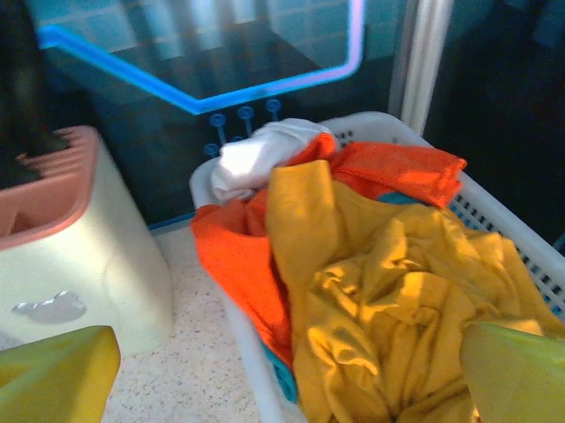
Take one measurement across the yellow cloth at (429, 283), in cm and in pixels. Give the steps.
Physical span ≈ 19.7 cm
Edges: (291, 310), (524, 266)
Span in pixels = sqrt((524 - 291)^2 + (310 - 266)^2) = 237 px
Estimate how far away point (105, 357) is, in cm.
8.9
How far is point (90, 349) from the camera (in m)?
0.082
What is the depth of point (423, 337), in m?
0.246
